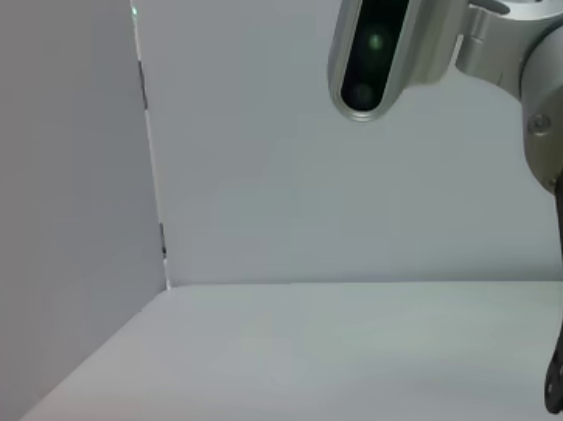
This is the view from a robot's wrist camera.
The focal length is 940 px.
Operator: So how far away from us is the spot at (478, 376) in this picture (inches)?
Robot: 24.6 inches
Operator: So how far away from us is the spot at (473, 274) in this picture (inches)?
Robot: 31.6 inches
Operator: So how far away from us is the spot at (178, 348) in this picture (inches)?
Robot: 28.5 inches
